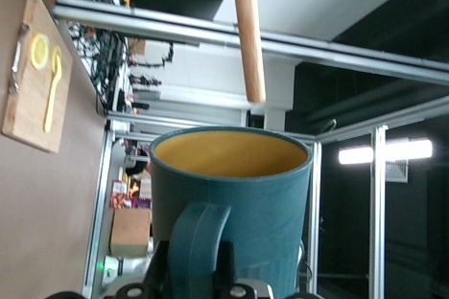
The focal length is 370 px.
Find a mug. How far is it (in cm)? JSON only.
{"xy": [228, 184], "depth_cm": 14.4}
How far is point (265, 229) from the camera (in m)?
0.153
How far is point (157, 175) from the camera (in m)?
0.160
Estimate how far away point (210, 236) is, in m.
0.135
